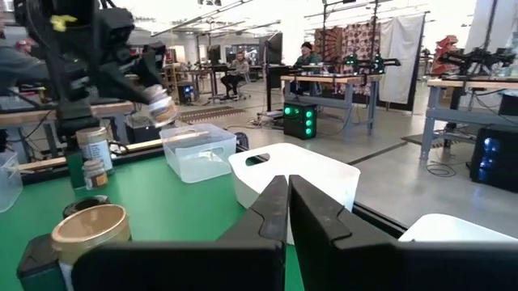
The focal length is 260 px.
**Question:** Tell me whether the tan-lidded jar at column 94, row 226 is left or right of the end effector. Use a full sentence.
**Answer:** Relative to the gripper, the tan-lidded jar at column 94, row 226 is on the left.

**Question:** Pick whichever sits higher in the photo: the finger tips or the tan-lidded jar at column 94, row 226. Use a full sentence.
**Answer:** The finger tips are higher in the photo.

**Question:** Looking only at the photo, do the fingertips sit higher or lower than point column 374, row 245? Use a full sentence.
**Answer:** In the photo, the fingertips appear higher than point column 374, row 245.

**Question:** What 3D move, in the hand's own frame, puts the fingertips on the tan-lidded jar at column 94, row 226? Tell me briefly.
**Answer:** It's 17.0cm left, 10.9cm down and 11.4cm forward.

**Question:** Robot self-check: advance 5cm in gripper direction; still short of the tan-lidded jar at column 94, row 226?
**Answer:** Yes.

